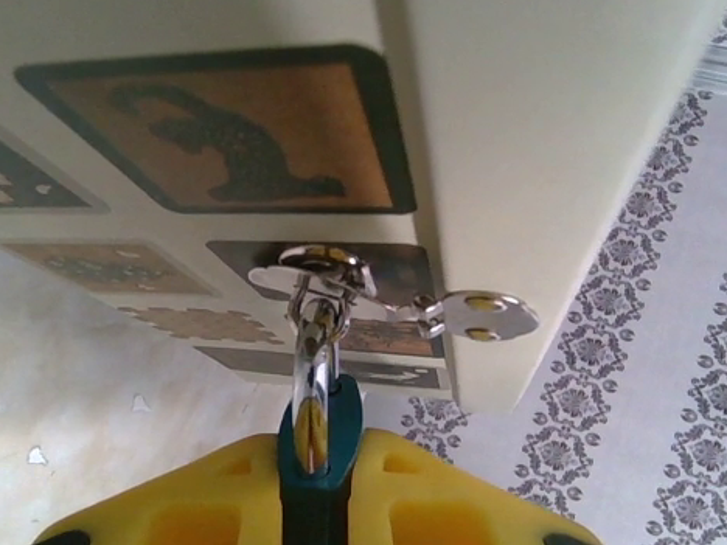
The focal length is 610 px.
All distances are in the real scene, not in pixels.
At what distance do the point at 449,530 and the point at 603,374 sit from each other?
2.195 ft

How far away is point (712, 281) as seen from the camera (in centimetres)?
69.1

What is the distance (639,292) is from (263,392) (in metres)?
0.496

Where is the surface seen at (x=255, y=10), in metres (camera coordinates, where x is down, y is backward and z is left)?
(-0.018, -0.040, 0.007)

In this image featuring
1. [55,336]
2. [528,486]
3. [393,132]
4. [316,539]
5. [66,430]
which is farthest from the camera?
[528,486]

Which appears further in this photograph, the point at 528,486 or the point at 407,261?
the point at 528,486

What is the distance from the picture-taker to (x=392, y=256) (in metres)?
0.075

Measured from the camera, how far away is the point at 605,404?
0.684 metres

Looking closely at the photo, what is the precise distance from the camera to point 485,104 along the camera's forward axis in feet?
0.150

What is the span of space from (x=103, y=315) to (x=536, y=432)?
0.581m

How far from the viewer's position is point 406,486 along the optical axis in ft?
0.249

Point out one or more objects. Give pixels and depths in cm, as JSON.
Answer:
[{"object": "metal hasp", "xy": [323, 275], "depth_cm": 7.9}, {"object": "blue-teal padlock", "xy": [320, 497], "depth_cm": 7.4}, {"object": "cream box", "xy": [522, 55], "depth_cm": 4.1}]

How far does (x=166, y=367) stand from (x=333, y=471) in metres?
0.197

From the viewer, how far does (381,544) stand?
64 millimetres

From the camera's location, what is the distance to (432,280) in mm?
80

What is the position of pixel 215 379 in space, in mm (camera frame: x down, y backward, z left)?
(54, -303, 74)

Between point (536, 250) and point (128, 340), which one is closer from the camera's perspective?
point (536, 250)

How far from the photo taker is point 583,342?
702mm
